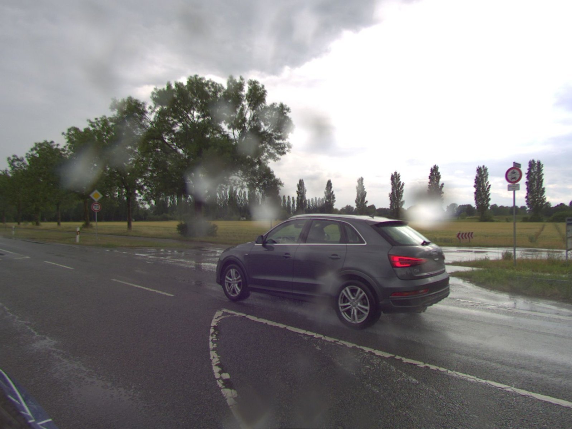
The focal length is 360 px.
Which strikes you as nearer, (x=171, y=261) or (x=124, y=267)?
(x=124, y=267)

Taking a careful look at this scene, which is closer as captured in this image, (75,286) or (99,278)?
(75,286)

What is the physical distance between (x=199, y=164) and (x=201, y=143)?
6.55ft

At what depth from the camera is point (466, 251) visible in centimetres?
388

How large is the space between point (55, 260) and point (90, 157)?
2679 centimetres

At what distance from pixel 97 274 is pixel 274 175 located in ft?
56.7

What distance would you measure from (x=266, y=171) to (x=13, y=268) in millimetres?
17065

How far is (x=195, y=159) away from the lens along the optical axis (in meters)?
24.7

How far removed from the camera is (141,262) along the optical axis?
1299cm

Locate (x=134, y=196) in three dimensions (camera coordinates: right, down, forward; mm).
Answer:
(-15058, -1713, 36196)

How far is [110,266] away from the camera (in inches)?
466

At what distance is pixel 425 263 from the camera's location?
4.10 m

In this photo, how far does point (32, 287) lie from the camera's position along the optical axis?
7736 millimetres

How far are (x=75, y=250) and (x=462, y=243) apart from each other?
19668 millimetres

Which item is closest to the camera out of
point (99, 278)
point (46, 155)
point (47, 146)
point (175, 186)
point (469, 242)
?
point (469, 242)

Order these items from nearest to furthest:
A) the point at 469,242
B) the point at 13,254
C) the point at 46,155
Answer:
the point at 469,242 < the point at 13,254 < the point at 46,155

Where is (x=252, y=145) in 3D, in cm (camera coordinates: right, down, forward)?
(-228, -459, 2454)

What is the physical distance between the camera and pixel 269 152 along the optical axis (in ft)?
91.8

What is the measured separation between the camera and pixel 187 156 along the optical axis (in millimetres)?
24890

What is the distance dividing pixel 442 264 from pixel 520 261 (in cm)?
76

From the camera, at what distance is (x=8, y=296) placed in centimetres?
704

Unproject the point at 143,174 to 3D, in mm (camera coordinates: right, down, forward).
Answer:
(-12148, -3285, 30965)

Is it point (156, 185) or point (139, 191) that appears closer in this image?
point (156, 185)
